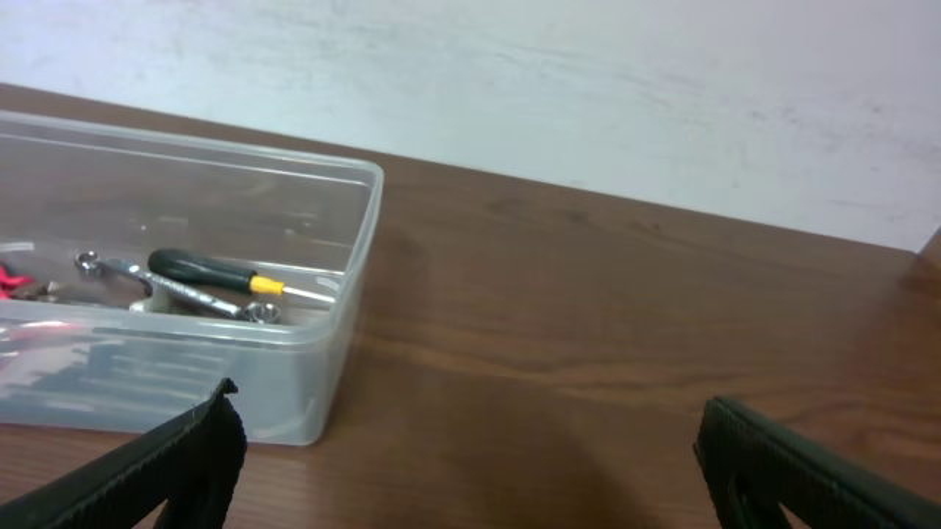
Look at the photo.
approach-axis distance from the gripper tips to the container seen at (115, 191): 28.2 cm.
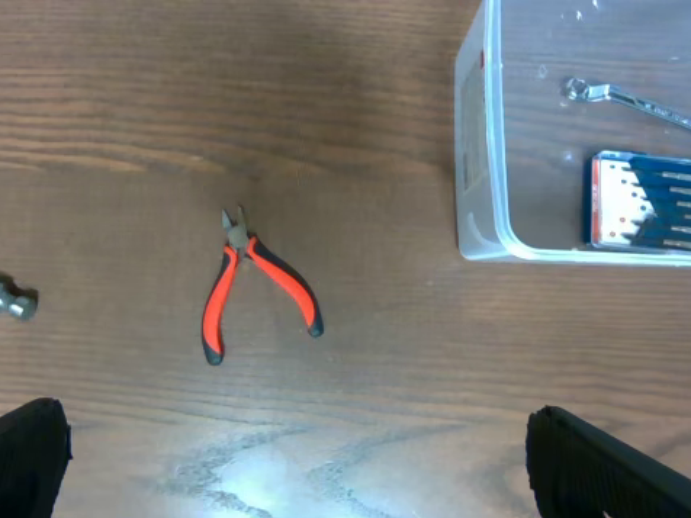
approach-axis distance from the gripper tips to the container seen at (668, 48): 33.2 cm.
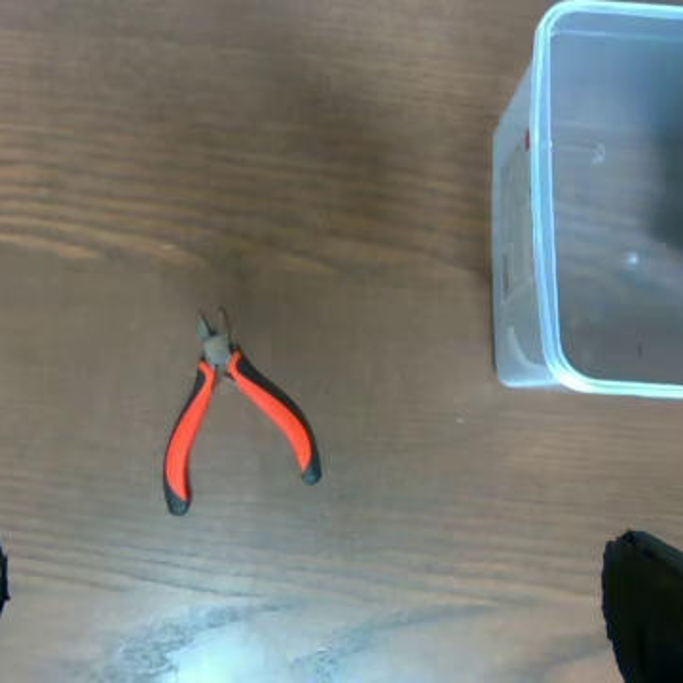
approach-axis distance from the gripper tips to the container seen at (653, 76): 28.8 cm.
